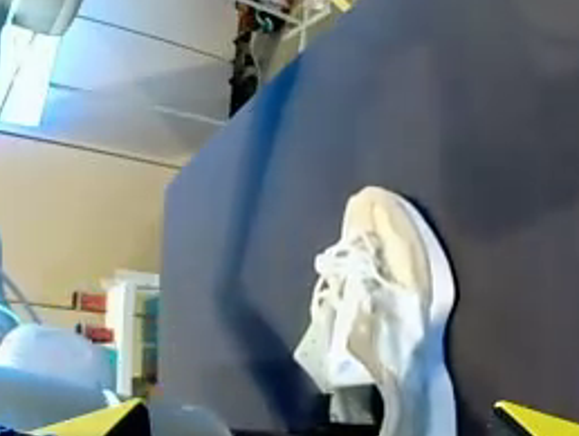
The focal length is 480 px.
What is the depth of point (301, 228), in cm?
68.0
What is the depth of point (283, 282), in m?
0.698
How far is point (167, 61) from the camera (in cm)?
253.4
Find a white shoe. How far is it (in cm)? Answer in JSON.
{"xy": [382, 300], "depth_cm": 39.9}
